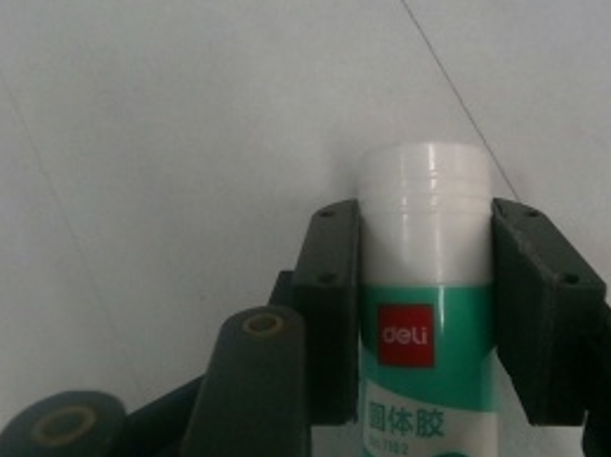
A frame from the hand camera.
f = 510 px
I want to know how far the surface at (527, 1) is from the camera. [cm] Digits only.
11.4

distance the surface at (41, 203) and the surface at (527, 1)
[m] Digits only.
0.122

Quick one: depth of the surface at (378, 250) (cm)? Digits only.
7.7

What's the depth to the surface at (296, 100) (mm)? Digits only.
120

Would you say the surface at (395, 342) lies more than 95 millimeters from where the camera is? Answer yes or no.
No

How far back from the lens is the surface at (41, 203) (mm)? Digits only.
126

